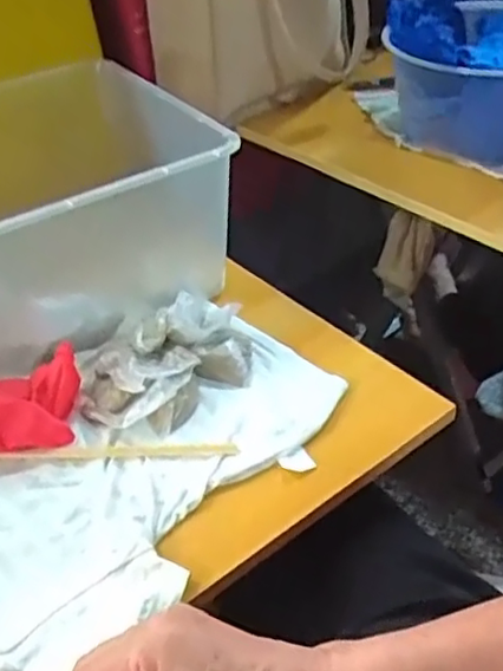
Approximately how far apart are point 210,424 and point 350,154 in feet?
1.24

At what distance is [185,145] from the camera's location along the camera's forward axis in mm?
642

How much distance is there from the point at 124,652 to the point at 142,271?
0.42m

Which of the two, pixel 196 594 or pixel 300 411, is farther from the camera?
pixel 300 411

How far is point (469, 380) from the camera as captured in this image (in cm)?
117.6

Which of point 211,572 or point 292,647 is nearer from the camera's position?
point 292,647

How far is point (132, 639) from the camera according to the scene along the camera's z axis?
0.31 m

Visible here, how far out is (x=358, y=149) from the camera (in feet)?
2.57

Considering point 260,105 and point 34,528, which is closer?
point 34,528

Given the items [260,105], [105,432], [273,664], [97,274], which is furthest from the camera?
[260,105]

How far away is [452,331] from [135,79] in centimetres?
81.0

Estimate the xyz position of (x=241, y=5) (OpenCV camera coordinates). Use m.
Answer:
(-0.008, -0.348, 0.795)

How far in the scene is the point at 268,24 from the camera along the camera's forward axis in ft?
2.64

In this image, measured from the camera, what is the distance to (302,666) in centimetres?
30.9

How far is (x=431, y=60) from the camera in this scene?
0.67 metres

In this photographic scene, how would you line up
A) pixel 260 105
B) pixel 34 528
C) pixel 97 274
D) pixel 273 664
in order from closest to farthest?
1. pixel 273 664
2. pixel 34 528
3. pixel 97 274
4. pixel 260 105

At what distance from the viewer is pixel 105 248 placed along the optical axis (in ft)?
2.16

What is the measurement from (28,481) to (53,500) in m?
0.03

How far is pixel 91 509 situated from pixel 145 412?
0.08 meters

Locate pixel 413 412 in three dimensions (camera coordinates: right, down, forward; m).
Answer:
(0.125, 0.060, 0.533)

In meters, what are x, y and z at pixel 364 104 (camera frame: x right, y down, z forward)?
(0.139, -0.277, 0.881)

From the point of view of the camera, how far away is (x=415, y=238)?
3.020 feet

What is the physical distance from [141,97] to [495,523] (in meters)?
0.77
